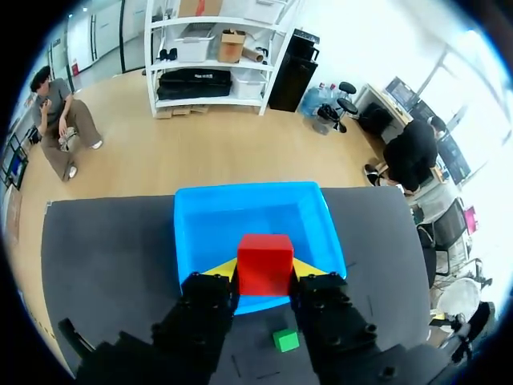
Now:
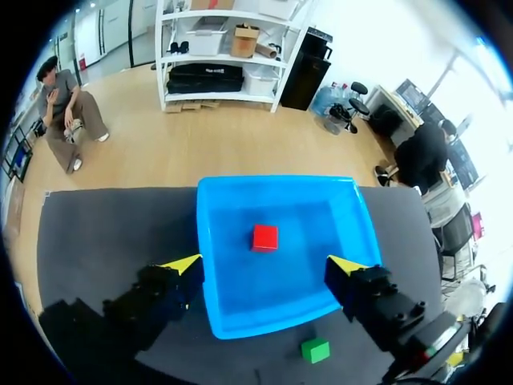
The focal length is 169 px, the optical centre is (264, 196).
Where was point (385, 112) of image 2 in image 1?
[374, 111]
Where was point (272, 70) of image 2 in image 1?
[259, 74]
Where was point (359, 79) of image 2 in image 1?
[347, 78]
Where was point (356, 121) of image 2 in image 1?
[345, 120]
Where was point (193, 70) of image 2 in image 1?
[182, 77]
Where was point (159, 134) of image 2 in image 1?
[151, 140]
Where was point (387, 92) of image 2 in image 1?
[376, 91]
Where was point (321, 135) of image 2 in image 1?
[309, 136]
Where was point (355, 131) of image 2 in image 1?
[344, 131]
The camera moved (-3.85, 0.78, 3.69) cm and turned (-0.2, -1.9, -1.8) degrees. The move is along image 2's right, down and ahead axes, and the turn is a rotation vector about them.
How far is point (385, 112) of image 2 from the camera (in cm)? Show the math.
Same point in image 1: (374, 111)
Lens distortion: too large to triangulate
Depth by eye ≈ 176.9 cm
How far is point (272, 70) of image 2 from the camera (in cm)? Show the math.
Same point in image 1: (259, 74)
Lens distortion: too large to triangulate
Depth by eye ≈ 133.2 cm
